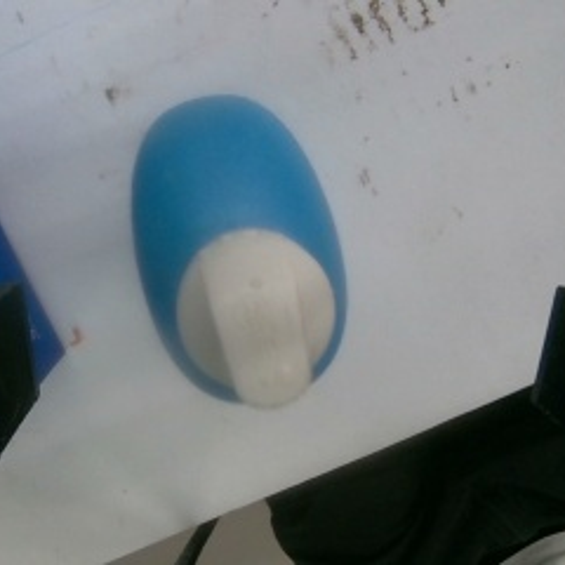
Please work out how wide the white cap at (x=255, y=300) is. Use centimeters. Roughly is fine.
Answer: About 3 centimetres.
